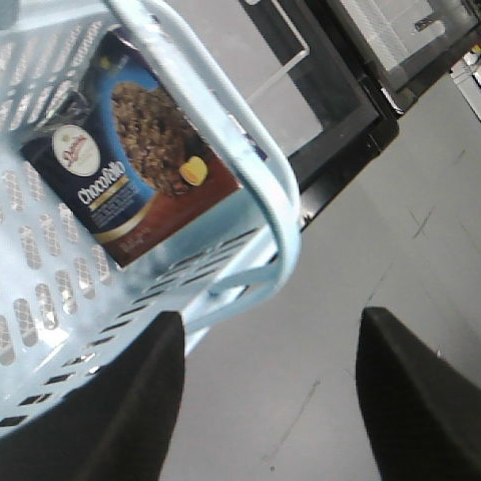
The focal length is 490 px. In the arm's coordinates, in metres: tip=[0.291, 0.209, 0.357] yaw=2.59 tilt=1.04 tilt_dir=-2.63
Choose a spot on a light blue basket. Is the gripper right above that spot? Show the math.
Light blue basket: pixel (25, 272)
Spot straight below the gripper: (275, 342)
Gap right in the picture ≈ 0.010 m (measured in the arm's xy plane; from this camera angle, the point appears left of the landing spot)
Gap up in the picture ≈ 0.106 m
Picture right, in the arm's axes = (cos(yaw), sin(yaw)) = (cos(2.59), sin(2.59)) = (-0.852, 0.524)
Picture up, in the arm's axes = (-sin(yaw), cos(yaw)) = (-0.524, -0.852)
Move = gap right × picture right + gap up × picture up = 0.010 × (-0.852, 0.524) + 0.106 × (-0.524, -0.852) = (-0.064, -0.085) m
Target = tip + move = (0.291, 0.209) + (-0.064, -0.085) = (0.227, 0.124) m
Distance to move = √((-0.064)² + (-0.085)²) = 0.106 m
Lined up (within 0.02 m)? 0.106 ≥ 0.02, so no
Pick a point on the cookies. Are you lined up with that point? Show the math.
Cookies: pixel (130, 150)
Spot straight below the gripper: (275, 342)
Gap right in the picture ≈ 0.039 m (measured in the arm's xy plane; from this camera angle, the point appears left of the landing spot)
Gap up in the picture ≈ 0.183 m
Picture right, in the arm's axes = (cos(yaw), sin(yaw)) = (cos(2.59), sin(2.59)) = (-0.852, 0.524)
Picture up, in the arm's axes = (-sin(yaw), cos(yaw)) = (-0.524, -0.852)
Move = gap right × picture right + gap up × picture up = 0.039 × (-0.852, 0.524) + 0.183 × (-0.524, -0.852) = (-0.129, -0.135) m
Target = tip + move = (0.291, 0.209) + (-0.129, -0.135) = (0.162, 0.074) m
Distance to move = √((-0.129)² + (-0.135)²) = 0.187 m
Lined up (within 0.02 m)? 0.187 ≥ 0.02, so no
